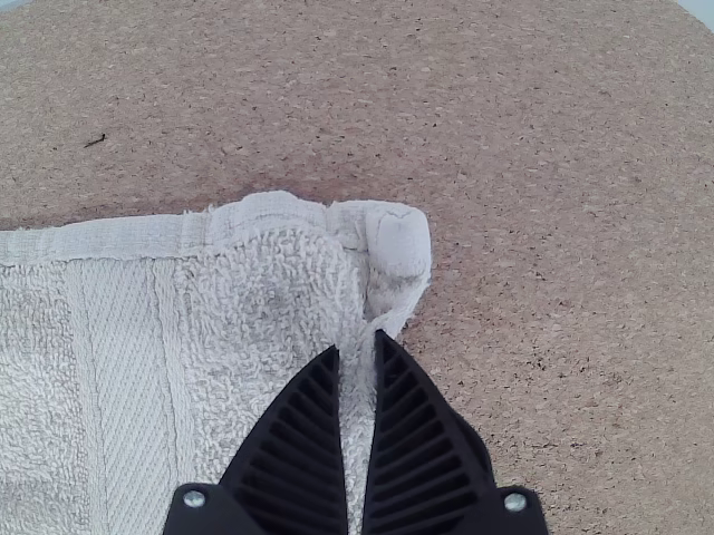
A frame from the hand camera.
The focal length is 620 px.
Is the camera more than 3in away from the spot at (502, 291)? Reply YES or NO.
YES

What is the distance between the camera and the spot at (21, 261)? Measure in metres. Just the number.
0.13

